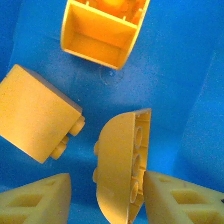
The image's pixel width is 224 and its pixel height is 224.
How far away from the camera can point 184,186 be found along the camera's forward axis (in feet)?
0.243

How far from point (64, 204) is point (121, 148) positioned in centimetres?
3.5

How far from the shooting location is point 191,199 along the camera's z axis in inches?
2.84

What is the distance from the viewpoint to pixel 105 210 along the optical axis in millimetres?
89

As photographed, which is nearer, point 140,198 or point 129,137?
point 129,137

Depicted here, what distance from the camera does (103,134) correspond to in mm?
91

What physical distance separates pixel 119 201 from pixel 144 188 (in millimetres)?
15

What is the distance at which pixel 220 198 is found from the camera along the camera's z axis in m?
0.064

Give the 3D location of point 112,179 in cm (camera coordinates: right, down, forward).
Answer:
(0.0, 3.2, 8.7)

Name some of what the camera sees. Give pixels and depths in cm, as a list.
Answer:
- yellow brick (119,154): 8.5 cm

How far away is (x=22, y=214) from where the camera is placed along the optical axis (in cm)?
5.7

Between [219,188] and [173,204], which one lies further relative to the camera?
[219,188]

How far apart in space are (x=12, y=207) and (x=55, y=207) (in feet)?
0.051

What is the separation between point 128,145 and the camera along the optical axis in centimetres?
8.3

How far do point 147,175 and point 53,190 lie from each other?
4.3 cm

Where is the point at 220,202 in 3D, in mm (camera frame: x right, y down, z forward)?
(36, 31, 62)

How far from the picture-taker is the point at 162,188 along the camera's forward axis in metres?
0.072

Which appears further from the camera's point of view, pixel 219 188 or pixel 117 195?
pixel 219 188
